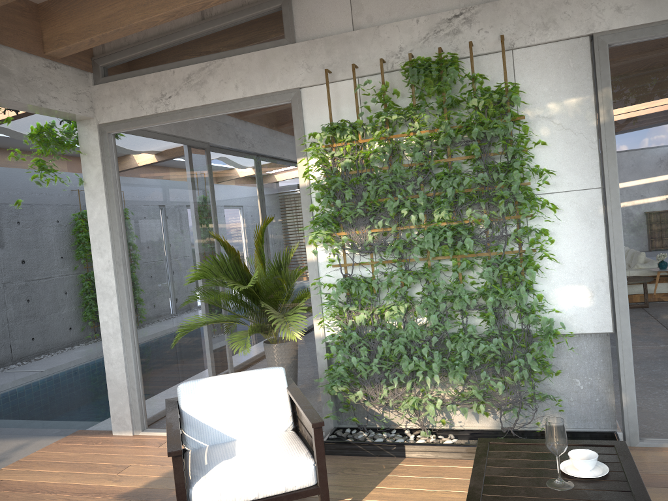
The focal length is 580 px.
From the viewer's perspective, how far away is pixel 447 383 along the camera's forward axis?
13.0ft

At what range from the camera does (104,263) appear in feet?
16.1

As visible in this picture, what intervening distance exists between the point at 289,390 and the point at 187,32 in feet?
9.48

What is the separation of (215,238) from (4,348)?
5992 mm

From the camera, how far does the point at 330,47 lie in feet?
13.7

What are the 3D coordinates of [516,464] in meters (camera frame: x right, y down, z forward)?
(0.86, 1.01, 2.73)

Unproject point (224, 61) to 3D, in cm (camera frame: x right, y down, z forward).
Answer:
(-84, -145, 443)

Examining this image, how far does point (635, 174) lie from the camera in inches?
144

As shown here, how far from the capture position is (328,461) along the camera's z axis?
3.98m

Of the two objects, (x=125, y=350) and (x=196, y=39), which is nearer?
(x=196, y=39)

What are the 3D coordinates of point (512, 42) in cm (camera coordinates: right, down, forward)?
(117, -136, 378)

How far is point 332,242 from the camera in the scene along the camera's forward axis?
13.7 ft

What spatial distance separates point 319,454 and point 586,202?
90.7 inches

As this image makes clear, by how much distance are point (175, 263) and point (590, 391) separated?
10.7ft

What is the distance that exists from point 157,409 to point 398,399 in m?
2.15

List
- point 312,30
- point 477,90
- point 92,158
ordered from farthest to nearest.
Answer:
point 92,158 → point 312,30 → point 477,90

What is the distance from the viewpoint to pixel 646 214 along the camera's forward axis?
12.0 feet

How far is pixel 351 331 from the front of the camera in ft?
13.6

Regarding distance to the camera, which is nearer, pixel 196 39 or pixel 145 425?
pixel 196 39

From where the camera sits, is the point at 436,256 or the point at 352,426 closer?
the point at 436,256

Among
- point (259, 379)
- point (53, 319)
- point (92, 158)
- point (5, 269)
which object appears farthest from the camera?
point (53, 319)

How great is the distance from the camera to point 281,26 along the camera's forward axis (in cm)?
433

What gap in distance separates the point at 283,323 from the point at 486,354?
1553 mm
